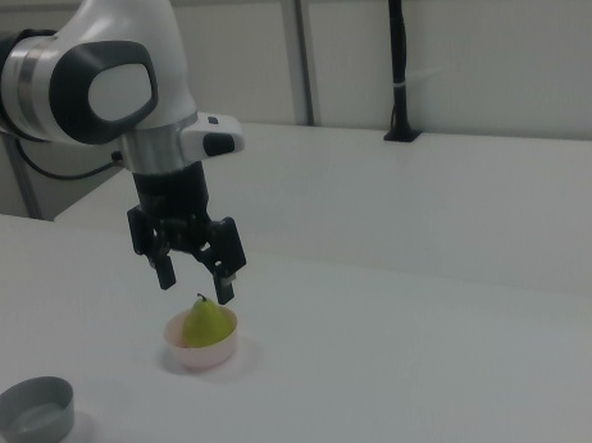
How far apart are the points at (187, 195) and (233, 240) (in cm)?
6.9
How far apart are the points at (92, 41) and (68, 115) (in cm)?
7.2
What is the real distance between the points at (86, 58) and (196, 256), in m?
0.25
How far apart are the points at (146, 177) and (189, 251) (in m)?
0.09
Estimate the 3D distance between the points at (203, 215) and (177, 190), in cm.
4.5
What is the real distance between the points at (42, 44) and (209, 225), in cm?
24.5
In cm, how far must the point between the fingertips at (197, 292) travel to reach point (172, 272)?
4.7
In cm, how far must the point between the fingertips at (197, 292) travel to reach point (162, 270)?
5.1
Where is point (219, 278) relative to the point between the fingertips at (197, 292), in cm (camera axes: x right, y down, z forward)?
3.0, -1.5, -4.9
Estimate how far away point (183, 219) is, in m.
0.85
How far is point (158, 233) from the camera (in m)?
0.87
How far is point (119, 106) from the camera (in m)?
0.70
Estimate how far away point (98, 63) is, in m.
0.68
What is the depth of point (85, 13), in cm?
70.9
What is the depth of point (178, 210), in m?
0.82
